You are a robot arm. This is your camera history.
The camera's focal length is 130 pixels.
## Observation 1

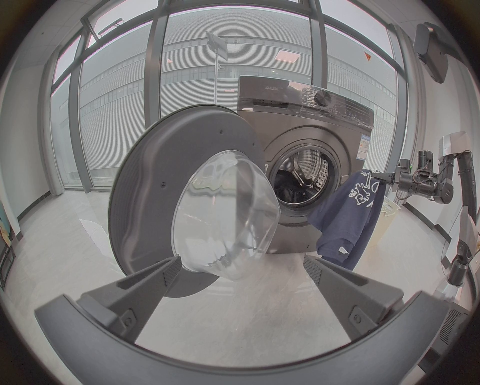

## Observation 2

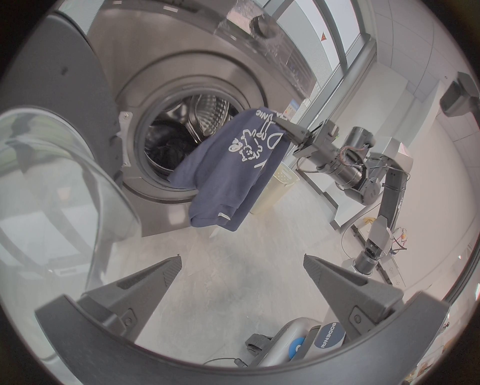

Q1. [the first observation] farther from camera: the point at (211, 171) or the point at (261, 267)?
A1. The point at (261, 267) is further away.

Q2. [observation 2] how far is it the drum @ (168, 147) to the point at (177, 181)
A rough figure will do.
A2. roughly 30 centimetres

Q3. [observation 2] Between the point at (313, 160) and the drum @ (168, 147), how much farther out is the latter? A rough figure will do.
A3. I'd say 24 centimetres.

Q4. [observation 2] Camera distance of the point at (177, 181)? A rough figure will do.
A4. It's 27 centimetres away.

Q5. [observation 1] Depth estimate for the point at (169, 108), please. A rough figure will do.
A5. About 101 centimetres.

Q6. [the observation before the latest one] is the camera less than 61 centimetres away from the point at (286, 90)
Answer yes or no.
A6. yes

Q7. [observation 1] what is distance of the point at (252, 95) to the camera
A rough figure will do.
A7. Approximately 35 centimetres.

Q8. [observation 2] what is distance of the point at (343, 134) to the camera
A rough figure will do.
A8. About 179 centimetres.

